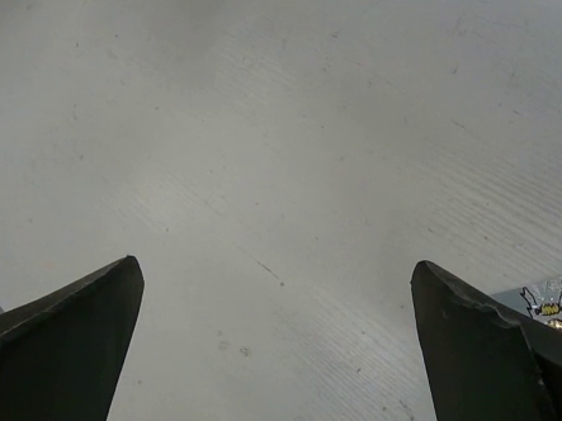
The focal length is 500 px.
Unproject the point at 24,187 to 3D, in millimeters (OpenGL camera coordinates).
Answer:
(-200, 18, -392)

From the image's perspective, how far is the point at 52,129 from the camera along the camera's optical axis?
387mm

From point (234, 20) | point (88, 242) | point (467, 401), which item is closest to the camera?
point (467, 401)

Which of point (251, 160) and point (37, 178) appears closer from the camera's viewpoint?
point (251, 160)

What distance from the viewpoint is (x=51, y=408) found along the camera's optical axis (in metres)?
0.096

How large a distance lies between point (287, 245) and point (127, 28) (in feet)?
0.678

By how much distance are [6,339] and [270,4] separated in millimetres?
291

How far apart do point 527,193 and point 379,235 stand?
81 mm

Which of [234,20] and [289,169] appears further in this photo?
[234,20]

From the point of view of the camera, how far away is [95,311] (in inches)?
4.62

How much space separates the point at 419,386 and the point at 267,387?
0.296 feet

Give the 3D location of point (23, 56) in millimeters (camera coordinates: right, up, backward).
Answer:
(-209, 125, -409)

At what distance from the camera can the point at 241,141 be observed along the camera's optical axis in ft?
1.061

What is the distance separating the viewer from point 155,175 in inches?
13.62

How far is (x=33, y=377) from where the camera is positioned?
0.090m

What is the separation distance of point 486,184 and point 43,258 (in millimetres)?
314

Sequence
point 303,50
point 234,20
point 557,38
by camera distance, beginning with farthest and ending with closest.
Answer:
point 234,20 > point 303,50 > point 557,38

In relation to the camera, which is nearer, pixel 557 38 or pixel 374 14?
pixel 557 38

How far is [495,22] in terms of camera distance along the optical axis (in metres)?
0.272

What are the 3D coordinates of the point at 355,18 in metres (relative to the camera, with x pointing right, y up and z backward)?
(0.046, 0.118, -0.303)

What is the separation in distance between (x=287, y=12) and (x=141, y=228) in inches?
6.87

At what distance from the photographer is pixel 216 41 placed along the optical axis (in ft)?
1.116

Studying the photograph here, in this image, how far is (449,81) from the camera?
27.8cm
